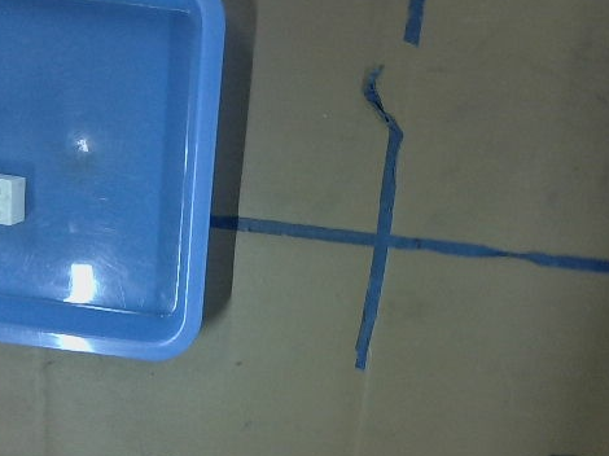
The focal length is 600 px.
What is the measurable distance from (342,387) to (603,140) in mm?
255

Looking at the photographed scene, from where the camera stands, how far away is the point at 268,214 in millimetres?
431

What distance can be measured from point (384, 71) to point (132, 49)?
0.17 m

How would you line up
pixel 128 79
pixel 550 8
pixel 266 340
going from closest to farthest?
pixel 550 8
pixel 128 79
pixel 266 340

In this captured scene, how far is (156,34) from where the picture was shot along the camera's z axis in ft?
1.35

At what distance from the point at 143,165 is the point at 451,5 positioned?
23.4cm

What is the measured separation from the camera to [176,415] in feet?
1.54

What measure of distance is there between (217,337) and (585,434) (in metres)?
0.29

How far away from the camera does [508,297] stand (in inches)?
17.04

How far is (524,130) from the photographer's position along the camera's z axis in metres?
0.41

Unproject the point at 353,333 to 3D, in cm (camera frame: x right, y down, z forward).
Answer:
(3.6, 7.9, 44.6)

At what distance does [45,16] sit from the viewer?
0.41m

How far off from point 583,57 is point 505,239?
0.13m

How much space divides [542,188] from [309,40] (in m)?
0.19

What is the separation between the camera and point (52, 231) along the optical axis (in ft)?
1.46

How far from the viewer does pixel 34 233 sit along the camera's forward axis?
1.460ft

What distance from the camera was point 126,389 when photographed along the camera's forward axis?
46.8cm

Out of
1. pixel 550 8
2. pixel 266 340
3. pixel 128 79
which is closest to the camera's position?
pixel 550 8

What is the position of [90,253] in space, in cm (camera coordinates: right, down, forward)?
(-15.7, 1.9, 44.5)

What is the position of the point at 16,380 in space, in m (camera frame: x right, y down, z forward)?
(-0.226, 0.120, 0.472)

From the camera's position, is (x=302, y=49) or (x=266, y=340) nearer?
(x=302, y=49)

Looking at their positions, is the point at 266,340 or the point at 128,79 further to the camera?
the point at 266,340

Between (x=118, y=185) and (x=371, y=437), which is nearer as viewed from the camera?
(x=118, y=185)
